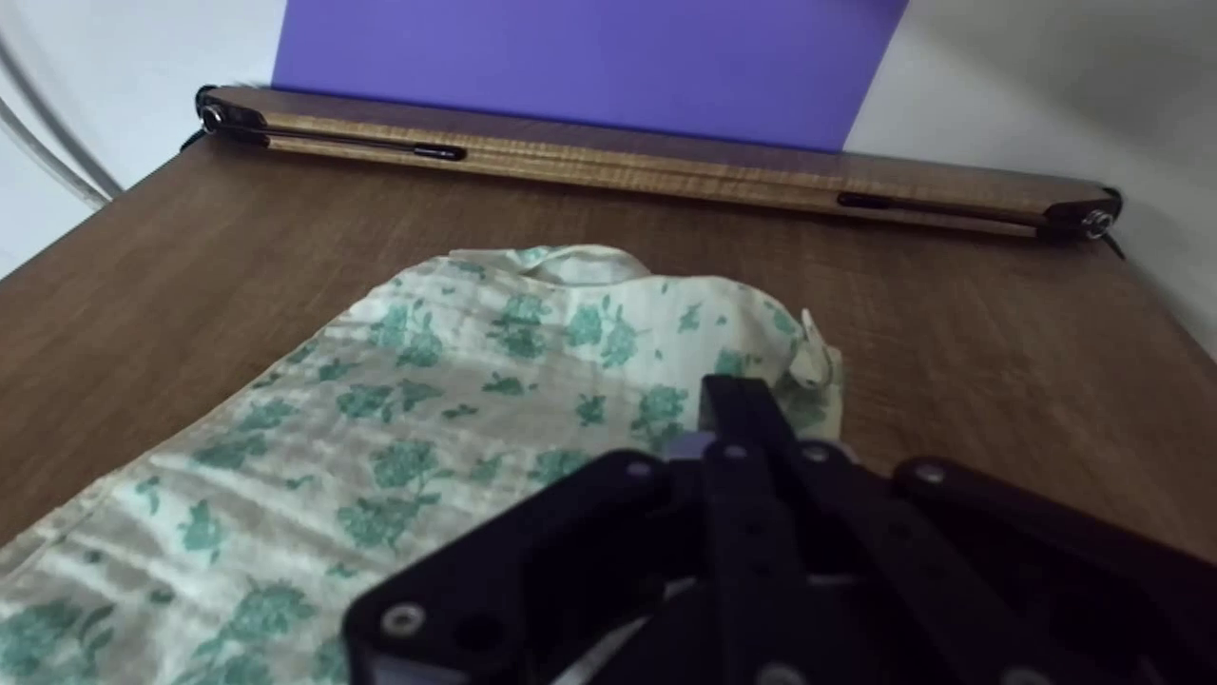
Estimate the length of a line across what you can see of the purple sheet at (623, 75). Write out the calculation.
Real span ≈ 27.5 cm
Edges: (274, 75), (873, 75)
Span in the image = 873 - 274 = 599 px
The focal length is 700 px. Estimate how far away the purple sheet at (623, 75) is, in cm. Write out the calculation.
Distance from the camera = focal length · real span / span in the image = 700 · 27.5 / 599 = 32.1 cm
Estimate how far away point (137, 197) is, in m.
0.264
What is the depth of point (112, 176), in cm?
34.6
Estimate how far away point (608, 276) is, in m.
0.210
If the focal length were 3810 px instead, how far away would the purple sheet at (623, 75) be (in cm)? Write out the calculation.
Distance from the camera = focal length · real span / span in the image = 3810 · 27.5 / 599 = 174.9 cm
